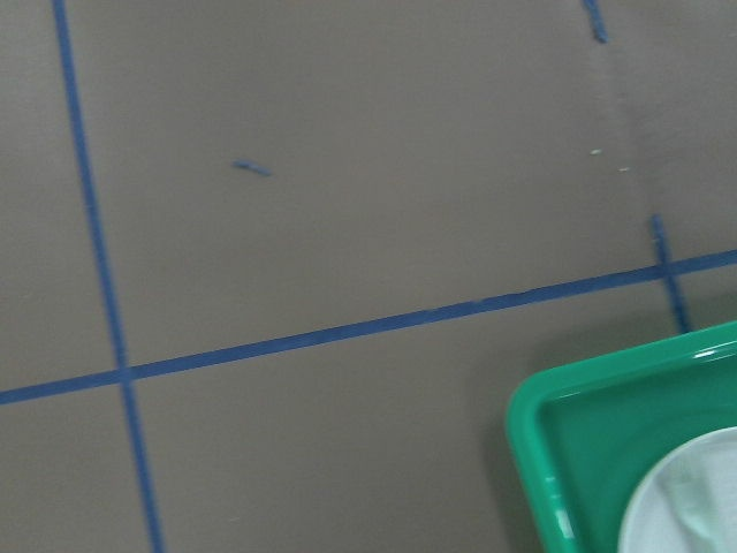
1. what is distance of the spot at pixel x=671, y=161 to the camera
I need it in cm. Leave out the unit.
39.3
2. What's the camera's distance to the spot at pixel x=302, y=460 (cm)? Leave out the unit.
38.7
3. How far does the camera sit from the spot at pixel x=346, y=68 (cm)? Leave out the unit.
42.1
